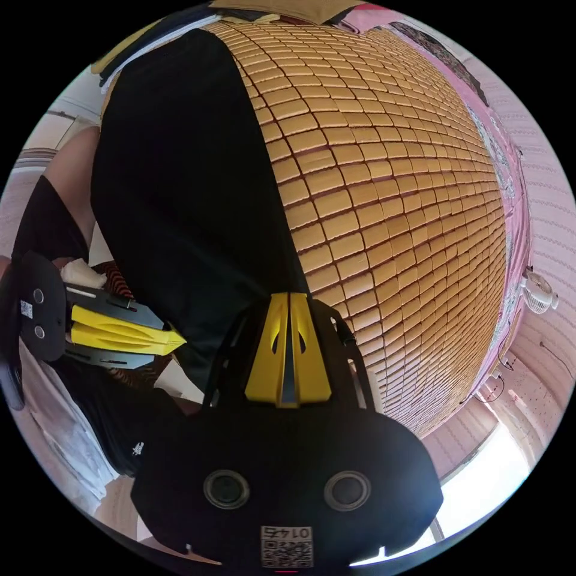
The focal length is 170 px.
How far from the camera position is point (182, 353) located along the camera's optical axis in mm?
186

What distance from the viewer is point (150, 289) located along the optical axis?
15.0 cm

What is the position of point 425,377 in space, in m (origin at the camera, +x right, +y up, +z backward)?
(0.319, -0.195, -0.286)

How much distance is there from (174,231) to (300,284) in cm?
13.4

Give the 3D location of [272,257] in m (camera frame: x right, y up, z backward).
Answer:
(-0.016, 0.034, -0.154)

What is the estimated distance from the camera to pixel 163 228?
128mm

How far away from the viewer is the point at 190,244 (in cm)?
13.9

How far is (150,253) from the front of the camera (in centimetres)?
13.7

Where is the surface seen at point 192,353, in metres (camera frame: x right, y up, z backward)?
(-0.122, -0.076, -0.187)

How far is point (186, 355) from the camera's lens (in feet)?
0.617

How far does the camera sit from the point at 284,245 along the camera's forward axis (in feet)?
0.499

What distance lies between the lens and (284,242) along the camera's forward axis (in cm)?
15.1

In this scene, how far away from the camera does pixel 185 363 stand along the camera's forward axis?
7.60 inches
